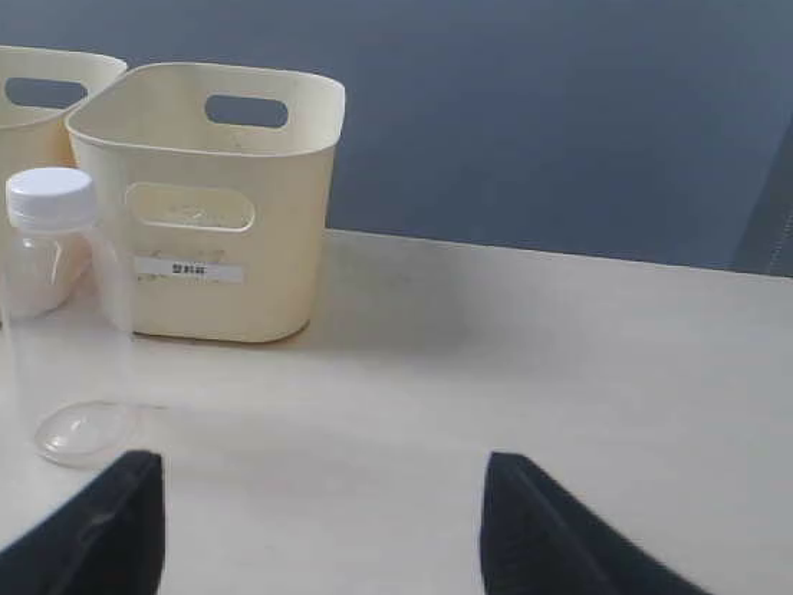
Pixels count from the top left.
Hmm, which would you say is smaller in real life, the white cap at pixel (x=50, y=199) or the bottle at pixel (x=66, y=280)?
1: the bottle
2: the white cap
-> 2: the white cap
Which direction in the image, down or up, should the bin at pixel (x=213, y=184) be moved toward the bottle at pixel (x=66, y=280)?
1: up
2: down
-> 2: down
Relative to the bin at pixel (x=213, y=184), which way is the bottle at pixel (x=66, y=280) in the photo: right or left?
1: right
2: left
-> 2: left
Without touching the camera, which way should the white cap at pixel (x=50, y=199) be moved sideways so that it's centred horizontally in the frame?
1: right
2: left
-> 1: right
